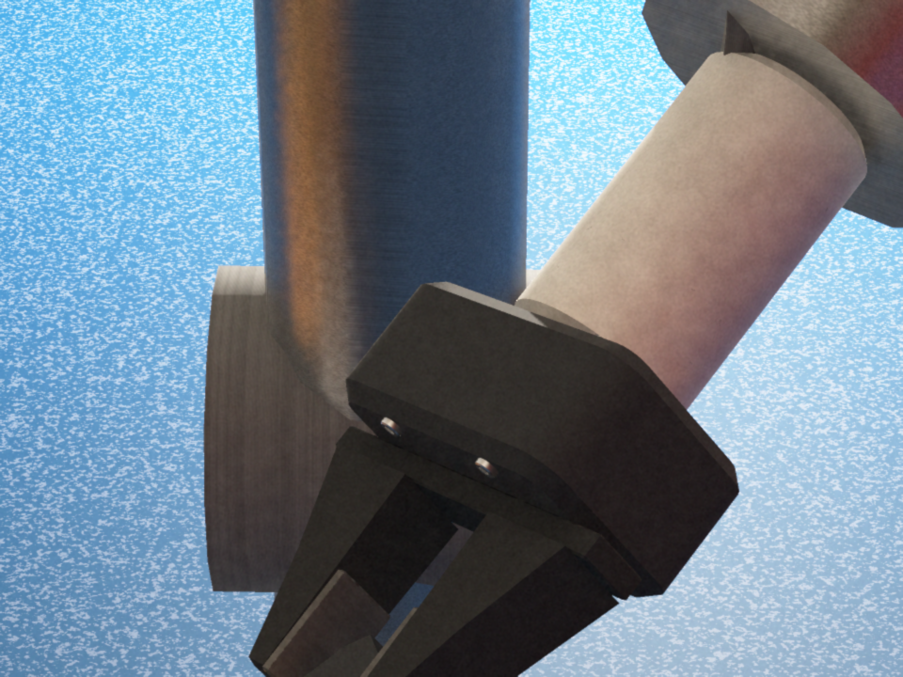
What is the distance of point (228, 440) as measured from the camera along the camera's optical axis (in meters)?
1.042

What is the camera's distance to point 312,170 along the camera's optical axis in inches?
39.06

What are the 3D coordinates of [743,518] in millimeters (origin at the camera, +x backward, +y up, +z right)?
(-1426, -75, 122)

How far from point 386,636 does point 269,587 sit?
4.0 cm

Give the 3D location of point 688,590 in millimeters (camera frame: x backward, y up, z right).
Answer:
(-1367, -101, 95)

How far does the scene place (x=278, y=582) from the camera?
1.073 meters

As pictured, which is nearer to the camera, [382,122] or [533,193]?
[382,122]

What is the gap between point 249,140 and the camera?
1834 millimetres

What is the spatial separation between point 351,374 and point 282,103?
27.7 cm

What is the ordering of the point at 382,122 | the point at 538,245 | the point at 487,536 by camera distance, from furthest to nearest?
the point at 538,245 → the point at 382,122 → the point at 487,536

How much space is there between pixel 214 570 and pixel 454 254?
0.136m

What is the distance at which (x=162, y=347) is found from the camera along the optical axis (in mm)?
1584

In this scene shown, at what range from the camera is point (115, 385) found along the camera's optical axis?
154.6 cm

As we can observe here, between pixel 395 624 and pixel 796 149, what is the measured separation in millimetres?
397

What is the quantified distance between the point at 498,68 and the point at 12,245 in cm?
75.4

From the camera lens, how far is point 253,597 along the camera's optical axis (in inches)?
53.58

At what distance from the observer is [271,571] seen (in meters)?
1.065

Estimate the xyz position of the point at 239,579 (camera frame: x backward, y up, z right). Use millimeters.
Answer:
(-1071, -76, -67)

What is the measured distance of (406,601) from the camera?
107.3cm

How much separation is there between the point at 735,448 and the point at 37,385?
31.8cm

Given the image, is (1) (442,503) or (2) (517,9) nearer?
(1) (442,503)

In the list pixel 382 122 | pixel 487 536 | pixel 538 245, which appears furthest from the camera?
pixel 538 245

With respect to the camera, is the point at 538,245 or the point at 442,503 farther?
the point at 538,245
